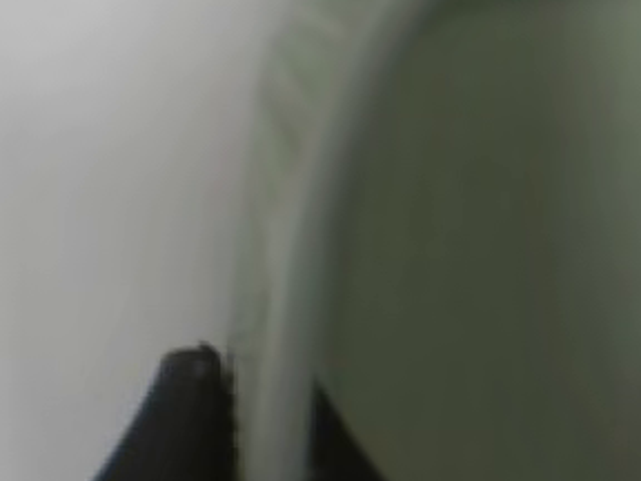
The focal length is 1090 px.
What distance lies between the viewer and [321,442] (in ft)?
0.322

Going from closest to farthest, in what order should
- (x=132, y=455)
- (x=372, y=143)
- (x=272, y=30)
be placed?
(x=132, y=455) < (x=372, y=143) < (x=272, y=30)

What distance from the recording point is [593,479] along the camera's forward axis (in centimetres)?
19.3

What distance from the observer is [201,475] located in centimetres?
9.4

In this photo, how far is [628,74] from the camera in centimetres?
17.9

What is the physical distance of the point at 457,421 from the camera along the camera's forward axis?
7.23 inches

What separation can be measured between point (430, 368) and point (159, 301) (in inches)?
2.68

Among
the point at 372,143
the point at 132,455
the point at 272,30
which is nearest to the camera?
the point at 132,455

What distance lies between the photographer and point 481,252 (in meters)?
0.179

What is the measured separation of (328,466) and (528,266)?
94 mm

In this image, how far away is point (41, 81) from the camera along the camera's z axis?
20.9cm

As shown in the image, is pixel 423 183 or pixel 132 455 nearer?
pixel 132 455

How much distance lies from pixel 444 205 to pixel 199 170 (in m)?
0.061

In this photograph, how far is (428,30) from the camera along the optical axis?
0.170 meters

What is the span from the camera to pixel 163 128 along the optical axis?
215mm

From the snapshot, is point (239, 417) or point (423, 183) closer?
point (239, 417)

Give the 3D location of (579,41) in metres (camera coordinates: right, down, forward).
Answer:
(0.041, -0.032, 0.176)

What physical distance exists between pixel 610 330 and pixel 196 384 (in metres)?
0.099

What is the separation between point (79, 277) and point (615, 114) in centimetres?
10.9

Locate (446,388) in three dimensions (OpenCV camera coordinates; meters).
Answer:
(0.020, 0.024, 0.182)

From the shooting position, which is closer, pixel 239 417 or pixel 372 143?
pixel 239 417

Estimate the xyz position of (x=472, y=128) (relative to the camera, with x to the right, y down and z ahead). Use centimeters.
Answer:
(2.4, -1.8, 17.5)
